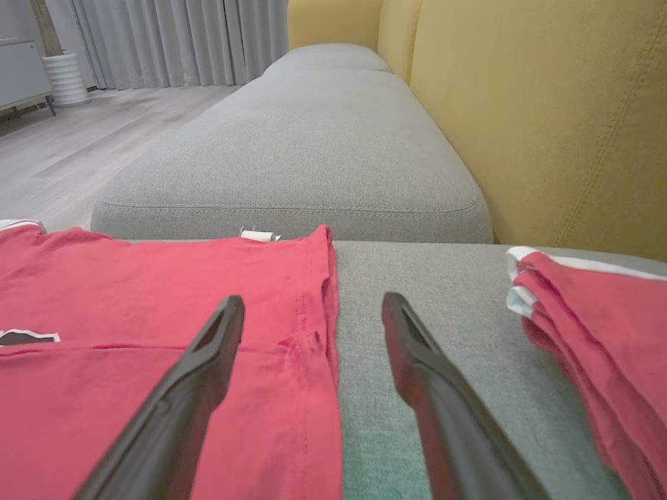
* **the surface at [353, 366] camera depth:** 0.165 m
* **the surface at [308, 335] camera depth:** 0.171 m
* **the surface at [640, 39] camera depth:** 0.314 m
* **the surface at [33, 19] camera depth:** 2.459 m
